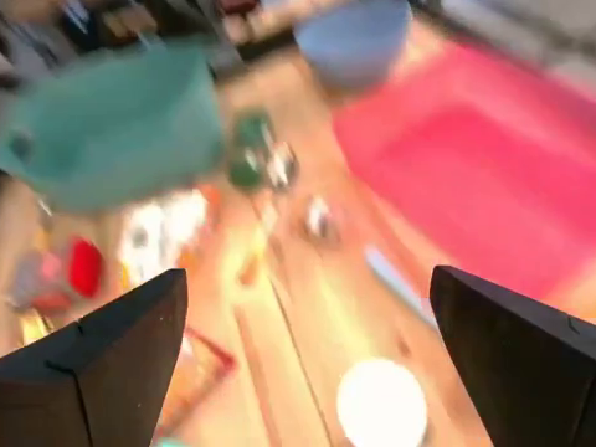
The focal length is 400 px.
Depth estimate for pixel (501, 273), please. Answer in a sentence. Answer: The range from the camera to pixel (501, 273) is 13.9 inches.
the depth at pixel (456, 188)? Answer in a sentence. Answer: The camera sees pixel (456, 188) at a depth of 16.5 inches.
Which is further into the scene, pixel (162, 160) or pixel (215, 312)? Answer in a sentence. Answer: Of pixel (162, 160) and pixel (215, 312), the camera is farther from pixel (162, 160).
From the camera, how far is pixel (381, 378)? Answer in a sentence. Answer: Looking through the camera, pixel (381, 378) is about 12.7 inches away.
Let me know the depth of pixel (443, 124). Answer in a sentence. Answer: The distance from the camera to pixel (443, 124) is 18.7 inches.
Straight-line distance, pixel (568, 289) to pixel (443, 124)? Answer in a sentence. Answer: The distance separating pixel (568, 289) and pixel (443, 124) is roughly 8.9 inches.
